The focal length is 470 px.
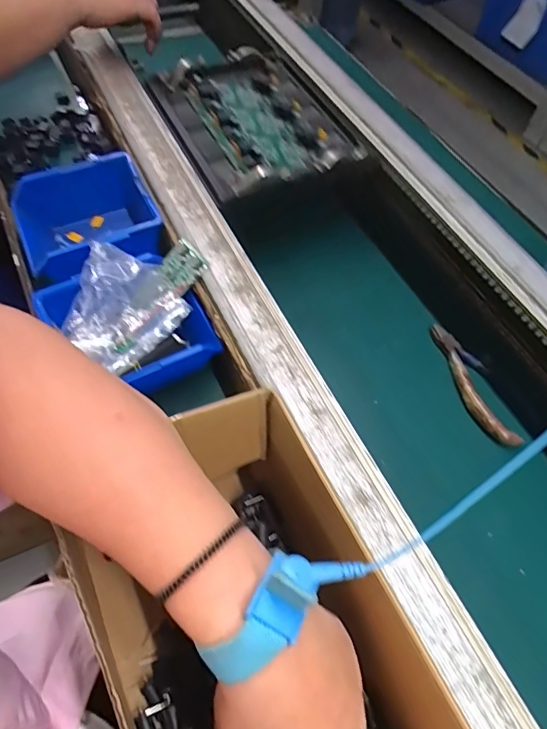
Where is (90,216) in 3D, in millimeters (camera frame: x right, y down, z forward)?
(-209, -169, 533)

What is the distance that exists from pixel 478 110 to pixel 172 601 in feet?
6.44

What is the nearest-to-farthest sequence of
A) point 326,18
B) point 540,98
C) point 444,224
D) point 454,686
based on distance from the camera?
point 454,686, point 444,224, point 540,98, point 326,18

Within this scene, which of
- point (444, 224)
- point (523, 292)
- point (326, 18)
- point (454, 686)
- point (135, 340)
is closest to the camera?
point (454, 686)

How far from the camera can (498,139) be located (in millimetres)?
1593

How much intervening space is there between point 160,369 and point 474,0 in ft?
6.28

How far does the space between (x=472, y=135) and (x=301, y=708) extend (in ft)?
5.74

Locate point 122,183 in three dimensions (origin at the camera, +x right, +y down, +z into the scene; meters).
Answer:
(-0.168, -0.203, 0.521)

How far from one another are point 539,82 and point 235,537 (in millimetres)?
1894

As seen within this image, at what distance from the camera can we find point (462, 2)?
1.64 metres

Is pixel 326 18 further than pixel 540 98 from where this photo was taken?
Yes

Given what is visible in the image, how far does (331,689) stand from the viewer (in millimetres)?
220

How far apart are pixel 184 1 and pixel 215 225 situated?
639 mm

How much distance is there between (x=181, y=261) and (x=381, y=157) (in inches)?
10.71

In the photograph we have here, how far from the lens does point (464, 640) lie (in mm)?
293

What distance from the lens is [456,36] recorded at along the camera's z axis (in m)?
1.71

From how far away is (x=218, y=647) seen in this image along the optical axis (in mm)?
196

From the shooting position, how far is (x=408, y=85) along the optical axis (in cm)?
167.2

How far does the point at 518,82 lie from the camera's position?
1600mm

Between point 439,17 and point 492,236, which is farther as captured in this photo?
point 439,17

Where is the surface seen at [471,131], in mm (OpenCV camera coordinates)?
(667, -787, 1578)

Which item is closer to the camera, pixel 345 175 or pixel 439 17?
pixel 345 175

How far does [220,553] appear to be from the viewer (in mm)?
209
